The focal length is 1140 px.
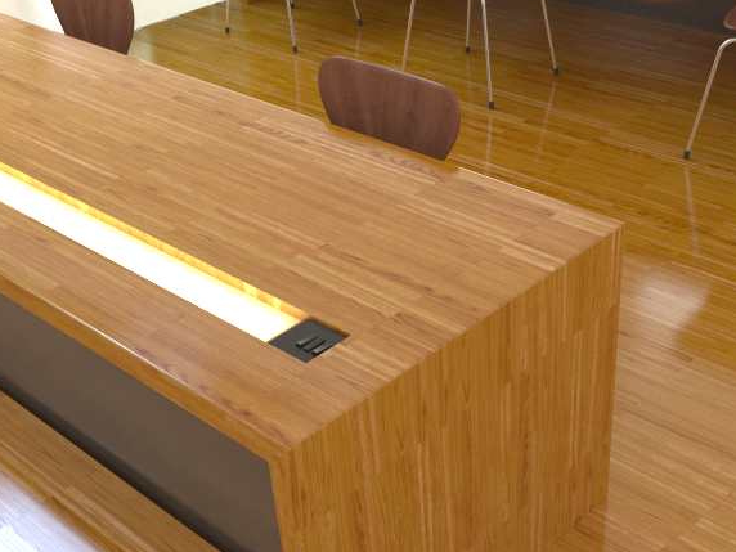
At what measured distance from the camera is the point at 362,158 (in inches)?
86.1

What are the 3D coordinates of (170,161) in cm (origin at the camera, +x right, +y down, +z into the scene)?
(-39, -22, 224)

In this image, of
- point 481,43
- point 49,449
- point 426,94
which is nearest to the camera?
point 49,449

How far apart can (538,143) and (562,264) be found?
1.86 metres

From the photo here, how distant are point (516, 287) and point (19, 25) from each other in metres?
1.86

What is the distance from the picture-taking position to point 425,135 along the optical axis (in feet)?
7.53

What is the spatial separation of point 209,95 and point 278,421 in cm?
119

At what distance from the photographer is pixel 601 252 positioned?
1880 millimetres

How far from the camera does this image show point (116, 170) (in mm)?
2225

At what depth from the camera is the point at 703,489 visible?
7.26 ft

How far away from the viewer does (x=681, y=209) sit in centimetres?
318

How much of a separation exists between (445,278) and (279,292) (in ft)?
0.86

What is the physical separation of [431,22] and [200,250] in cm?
294

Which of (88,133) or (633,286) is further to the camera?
(633,286)

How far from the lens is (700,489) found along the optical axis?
7.26ft

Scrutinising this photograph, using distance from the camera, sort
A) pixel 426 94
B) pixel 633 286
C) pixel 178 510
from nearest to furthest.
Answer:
pixel 178 510, pixel 426 94, pixel 633 286

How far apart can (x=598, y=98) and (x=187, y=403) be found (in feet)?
8.55

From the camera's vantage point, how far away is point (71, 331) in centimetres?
180

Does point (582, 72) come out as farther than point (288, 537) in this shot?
Yes

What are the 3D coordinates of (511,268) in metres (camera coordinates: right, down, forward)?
(0.23, -0.01, 1.80)

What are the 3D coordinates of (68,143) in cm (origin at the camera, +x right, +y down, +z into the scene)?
(-62, -27, 235)

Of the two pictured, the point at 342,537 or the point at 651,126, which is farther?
the point at 651,126

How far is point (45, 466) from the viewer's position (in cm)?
195
